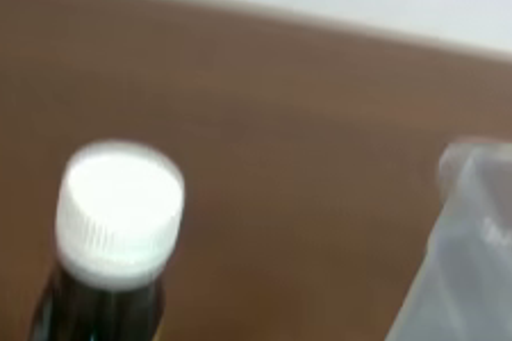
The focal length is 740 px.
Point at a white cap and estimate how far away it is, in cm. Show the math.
Location: (119, 203)
Edges: (108, 288), (129, 144)
Size in pixels = √((129 − 108)² + (288 − 144)²) = 146 px
Physical size ≈ 3.8 cm
Depth = focal length × physical size ÷ size in pixels = 740 × 3.8 ÷ 146 = 19.3 cm
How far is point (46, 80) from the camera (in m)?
0.434
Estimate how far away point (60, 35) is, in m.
0.481
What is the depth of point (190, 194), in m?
0.372
